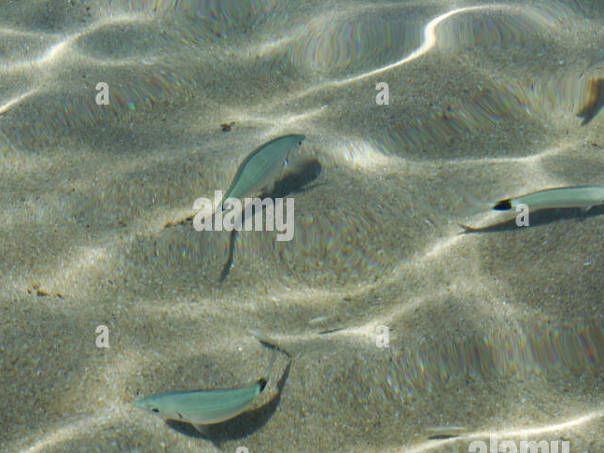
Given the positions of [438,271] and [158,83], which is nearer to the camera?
[438,271]

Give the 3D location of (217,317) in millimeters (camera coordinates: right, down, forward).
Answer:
(-278, 296, 2531)

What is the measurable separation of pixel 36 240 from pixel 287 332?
3.21ft

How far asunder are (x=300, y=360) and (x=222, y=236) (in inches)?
22.8

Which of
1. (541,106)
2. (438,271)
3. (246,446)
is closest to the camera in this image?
(246,446)

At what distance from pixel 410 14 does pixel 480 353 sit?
6.07 feet

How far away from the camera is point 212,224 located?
2762mm

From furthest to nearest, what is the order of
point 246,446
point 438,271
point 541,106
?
point 541,106
point 438,271
point 246,446

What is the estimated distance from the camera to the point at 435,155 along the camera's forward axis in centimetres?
308

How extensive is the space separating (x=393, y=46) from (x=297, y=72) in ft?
1.43

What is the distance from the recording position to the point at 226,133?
3.14 meters

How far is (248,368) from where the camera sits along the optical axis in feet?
7.73

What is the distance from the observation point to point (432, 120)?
3.19 meters

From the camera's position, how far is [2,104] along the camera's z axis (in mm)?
3232

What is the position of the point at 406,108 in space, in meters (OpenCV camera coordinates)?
(0.42, -0.47, 3.22)

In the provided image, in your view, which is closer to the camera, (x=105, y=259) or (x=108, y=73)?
(x=105, y=259)

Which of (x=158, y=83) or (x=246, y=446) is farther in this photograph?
(x=158, y=83)

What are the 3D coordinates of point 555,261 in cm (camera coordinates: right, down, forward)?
(83, 12, 265)

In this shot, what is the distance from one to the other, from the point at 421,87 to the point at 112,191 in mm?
1341

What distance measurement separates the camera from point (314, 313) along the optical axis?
257 cm

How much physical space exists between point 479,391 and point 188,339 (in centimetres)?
90

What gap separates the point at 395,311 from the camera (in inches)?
99.7

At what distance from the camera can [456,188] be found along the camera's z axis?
2928mm
